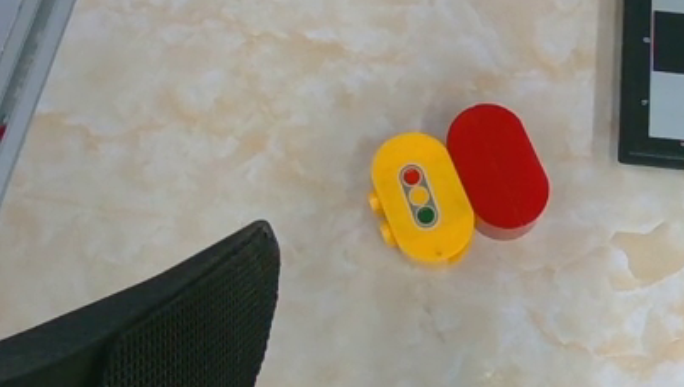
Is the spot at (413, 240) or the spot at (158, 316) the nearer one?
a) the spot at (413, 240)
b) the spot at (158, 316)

b) the spot at (158, 316)

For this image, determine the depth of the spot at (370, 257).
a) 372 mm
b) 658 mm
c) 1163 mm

a) 372 mm

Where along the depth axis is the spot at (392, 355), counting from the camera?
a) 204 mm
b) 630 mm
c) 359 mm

c) 359 mm

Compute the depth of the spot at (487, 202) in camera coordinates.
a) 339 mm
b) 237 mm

a) 339 mm

